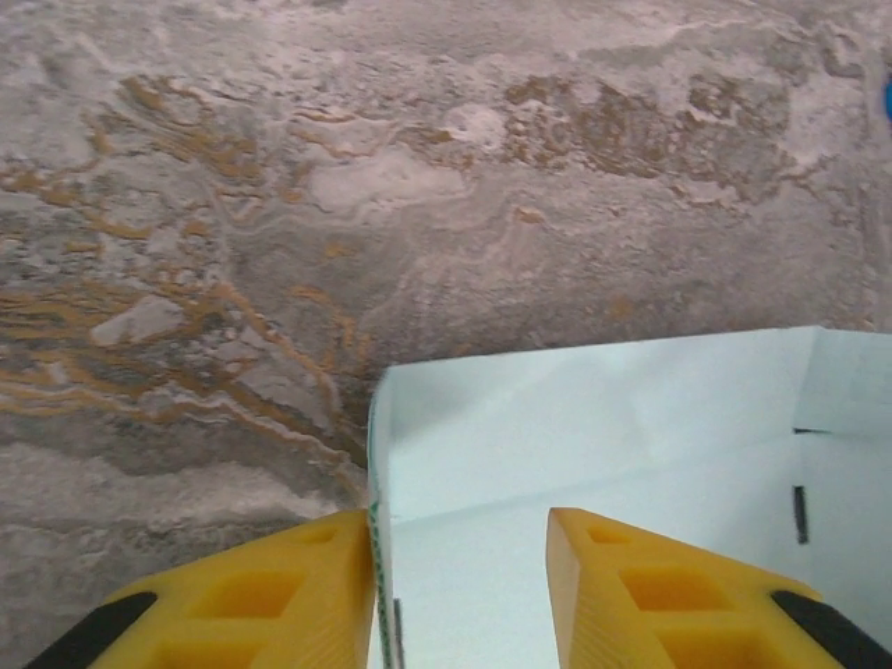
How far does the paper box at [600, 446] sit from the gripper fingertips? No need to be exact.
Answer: Estimated at 73 millimeters.
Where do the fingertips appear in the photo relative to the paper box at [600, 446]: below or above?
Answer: The fingertips appear below the paper box at [600, 446] in the photo.
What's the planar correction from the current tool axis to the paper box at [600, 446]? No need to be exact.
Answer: You'd move 39 millimeters right and 23 millimeters down.
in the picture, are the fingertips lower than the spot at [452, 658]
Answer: No.
